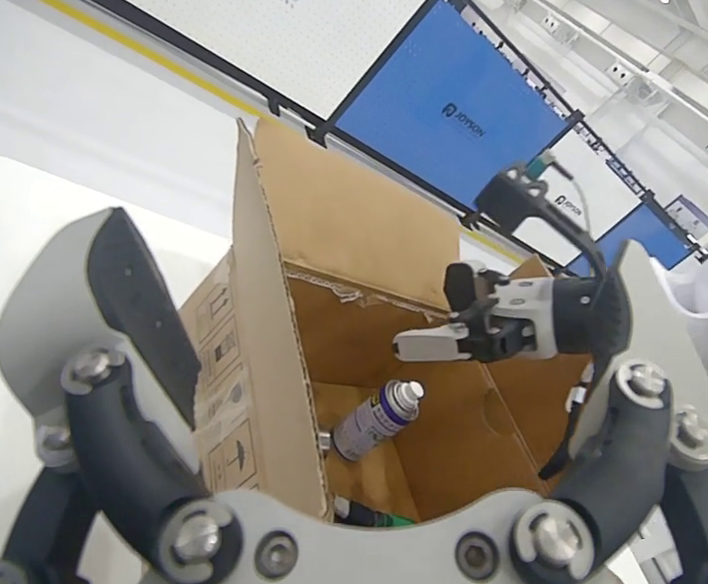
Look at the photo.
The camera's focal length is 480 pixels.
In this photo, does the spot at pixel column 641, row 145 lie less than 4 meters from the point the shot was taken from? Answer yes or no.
No
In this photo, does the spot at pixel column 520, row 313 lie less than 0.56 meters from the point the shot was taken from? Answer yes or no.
Yes
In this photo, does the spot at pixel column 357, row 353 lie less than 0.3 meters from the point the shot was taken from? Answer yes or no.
No
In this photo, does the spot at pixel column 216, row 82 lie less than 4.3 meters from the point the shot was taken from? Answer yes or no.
Yes
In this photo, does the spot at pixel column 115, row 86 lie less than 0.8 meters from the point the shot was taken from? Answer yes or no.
No
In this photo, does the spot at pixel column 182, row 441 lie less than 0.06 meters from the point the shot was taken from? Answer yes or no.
No
